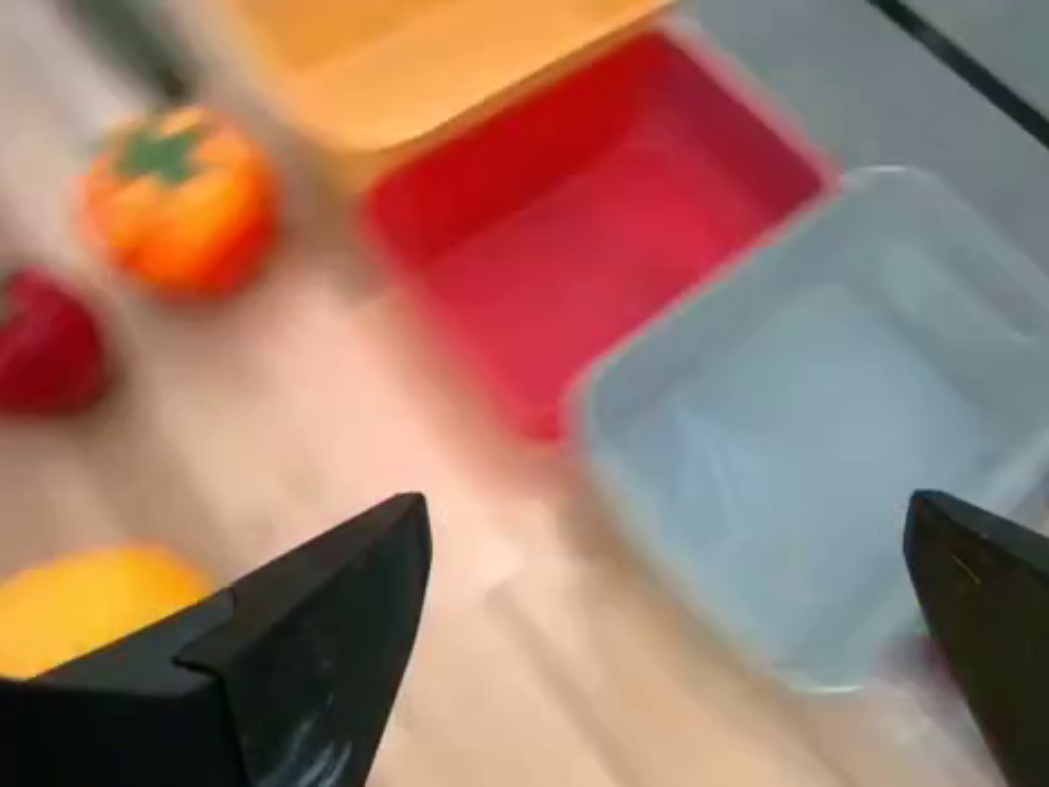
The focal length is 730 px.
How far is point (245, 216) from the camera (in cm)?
31.0
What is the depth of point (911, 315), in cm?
35.7
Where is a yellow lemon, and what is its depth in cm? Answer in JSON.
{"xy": [90, 597], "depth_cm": 24.4}
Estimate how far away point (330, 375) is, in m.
0.335
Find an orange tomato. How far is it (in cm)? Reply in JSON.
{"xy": [180, 189], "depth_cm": 29.6}
